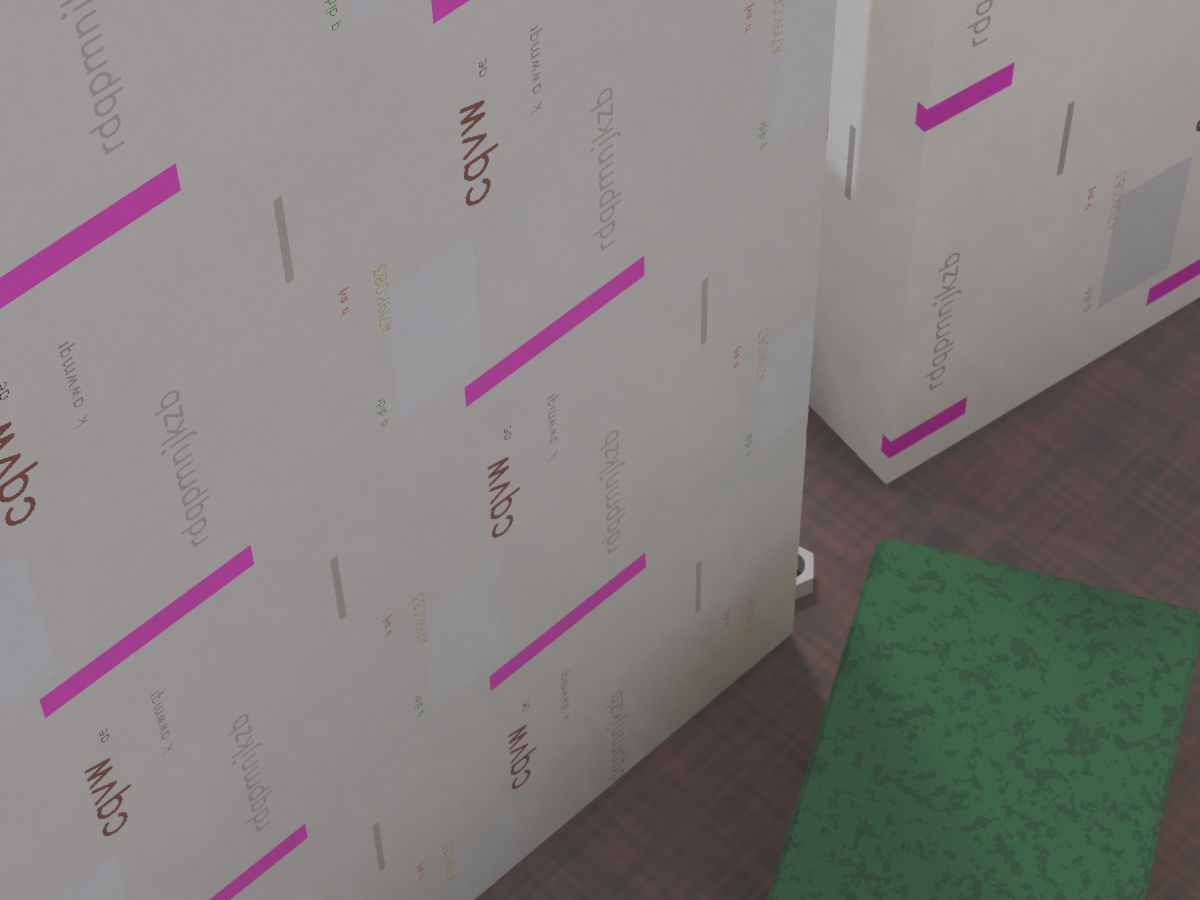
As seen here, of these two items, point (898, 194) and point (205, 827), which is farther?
point (898, 194)

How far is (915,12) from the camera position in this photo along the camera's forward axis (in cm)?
44.9

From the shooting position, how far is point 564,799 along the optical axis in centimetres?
49.0

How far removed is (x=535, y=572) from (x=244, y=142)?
0.426 feet

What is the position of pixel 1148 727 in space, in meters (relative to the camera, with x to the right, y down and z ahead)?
(0.091, 0.046, 0.464)

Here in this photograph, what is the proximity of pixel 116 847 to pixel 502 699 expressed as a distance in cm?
8.1

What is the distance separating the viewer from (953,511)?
1.767ft

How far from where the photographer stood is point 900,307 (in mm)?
502

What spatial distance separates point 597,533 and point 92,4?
0.172 metres

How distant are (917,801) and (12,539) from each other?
181 millimetres

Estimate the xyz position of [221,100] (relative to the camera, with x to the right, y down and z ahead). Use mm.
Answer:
(-42, -39, 310)

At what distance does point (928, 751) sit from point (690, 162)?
122 mm

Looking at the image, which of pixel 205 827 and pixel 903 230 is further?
pixel 903 230

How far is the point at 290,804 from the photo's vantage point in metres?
0.418

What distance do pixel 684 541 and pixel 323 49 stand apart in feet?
0.540

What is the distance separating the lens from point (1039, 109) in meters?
0.482

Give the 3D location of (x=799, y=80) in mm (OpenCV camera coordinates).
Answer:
(29, -53, 400)

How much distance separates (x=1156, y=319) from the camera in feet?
1.852

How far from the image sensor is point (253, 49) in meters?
0.308

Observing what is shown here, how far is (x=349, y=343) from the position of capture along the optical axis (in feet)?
1.169
